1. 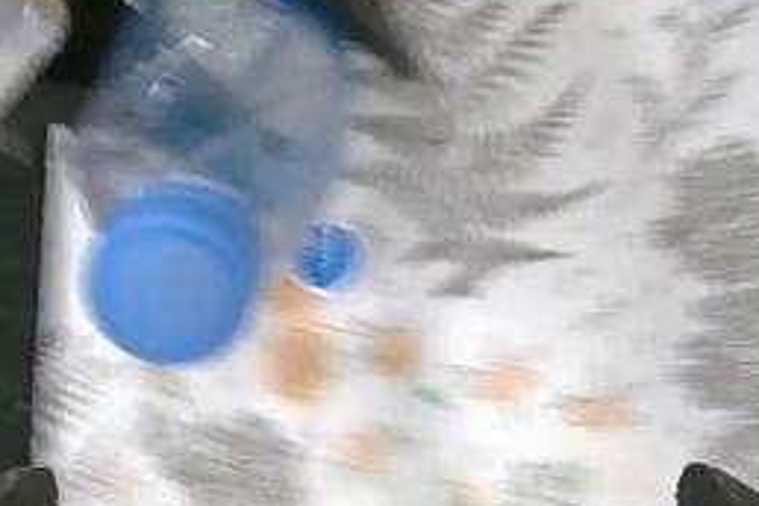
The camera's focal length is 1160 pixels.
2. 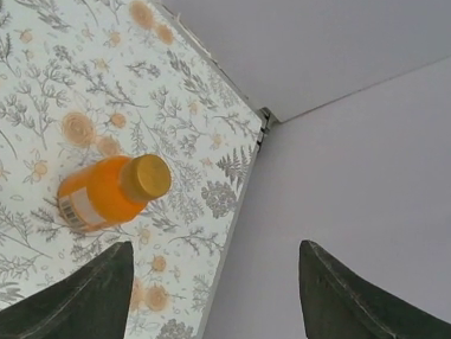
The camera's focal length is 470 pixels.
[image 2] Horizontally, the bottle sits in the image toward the left.
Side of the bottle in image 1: left.
